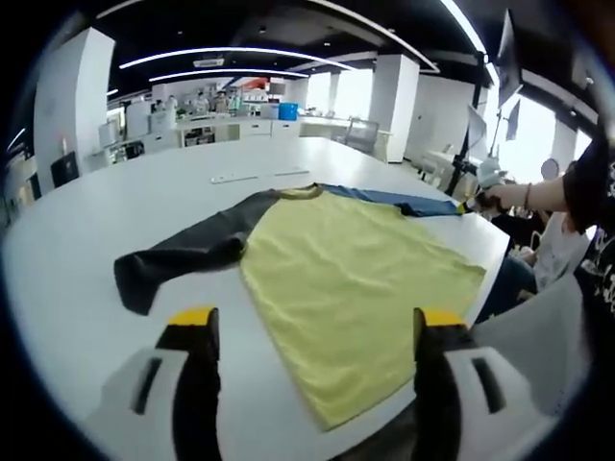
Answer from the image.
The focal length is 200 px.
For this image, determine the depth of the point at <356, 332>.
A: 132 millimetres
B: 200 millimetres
B

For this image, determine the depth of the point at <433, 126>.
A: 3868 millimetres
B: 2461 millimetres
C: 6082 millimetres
A

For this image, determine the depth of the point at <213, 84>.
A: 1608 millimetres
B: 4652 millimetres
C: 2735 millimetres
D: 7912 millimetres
B

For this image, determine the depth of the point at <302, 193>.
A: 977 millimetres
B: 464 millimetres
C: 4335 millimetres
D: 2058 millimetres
B

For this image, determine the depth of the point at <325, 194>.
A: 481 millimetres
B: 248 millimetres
A

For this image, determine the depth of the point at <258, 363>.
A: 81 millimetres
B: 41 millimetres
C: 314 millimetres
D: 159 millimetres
D

